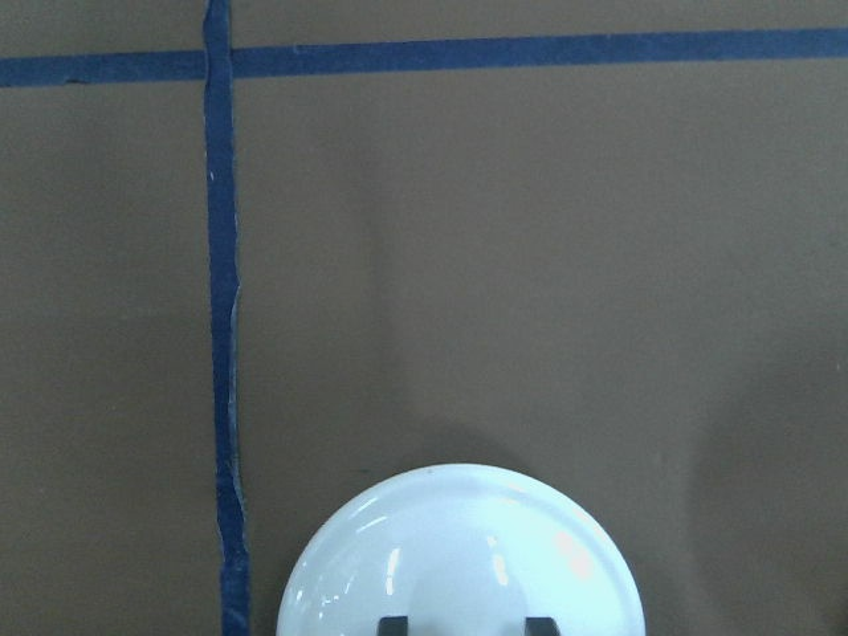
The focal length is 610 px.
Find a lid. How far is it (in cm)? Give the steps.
Position in the image: (464, 555)
Opposite edges: (305, 549), (618, 549)
Size in the image = 618 - 305 = 313 px
Physical size ≈ 9.4 cm
Distance from the camera = focal length * physical size / size in the image = 610 * 9.4 / 313 = 18.3 cm
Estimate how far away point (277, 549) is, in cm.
19.7
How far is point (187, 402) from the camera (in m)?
0.197
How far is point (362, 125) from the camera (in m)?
0.198
